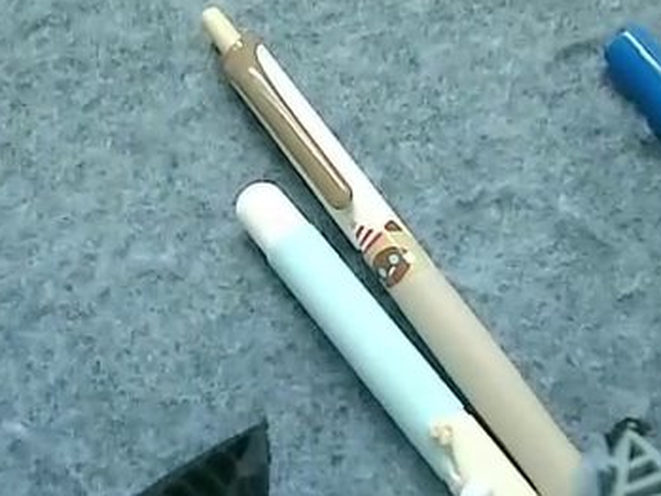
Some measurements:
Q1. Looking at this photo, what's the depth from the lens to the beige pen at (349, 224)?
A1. The beige pen at (349, 224) sits about 174 mm away.

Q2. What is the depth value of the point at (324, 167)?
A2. 174 mm, roughly.

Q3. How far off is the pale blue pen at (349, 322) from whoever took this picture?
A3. Approximately 168 mm.

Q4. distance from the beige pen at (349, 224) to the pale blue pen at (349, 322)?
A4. 20 mm

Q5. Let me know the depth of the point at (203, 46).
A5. Depth: 201 mm.

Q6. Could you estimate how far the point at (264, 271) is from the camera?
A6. Maybe 183 mm.

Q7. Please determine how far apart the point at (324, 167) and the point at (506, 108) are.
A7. I'd say 42 mm.

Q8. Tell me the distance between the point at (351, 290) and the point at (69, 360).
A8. Estimated: 65 mm.

